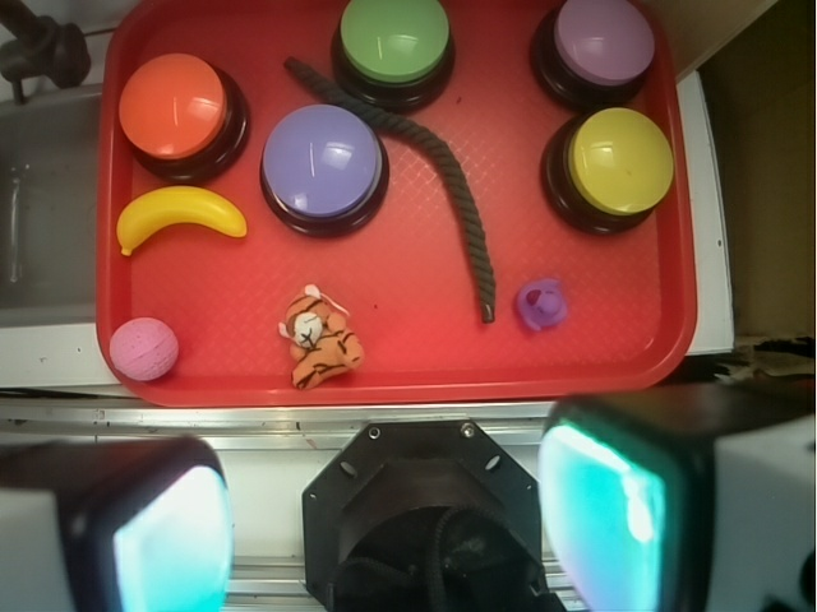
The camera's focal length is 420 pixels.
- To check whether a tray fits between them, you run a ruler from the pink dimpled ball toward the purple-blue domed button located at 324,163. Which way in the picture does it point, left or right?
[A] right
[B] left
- [A]
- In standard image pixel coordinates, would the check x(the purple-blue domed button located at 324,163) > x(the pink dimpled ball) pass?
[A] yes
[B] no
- [A]
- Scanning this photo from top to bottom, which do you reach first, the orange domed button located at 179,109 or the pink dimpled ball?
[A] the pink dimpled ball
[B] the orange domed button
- [B]
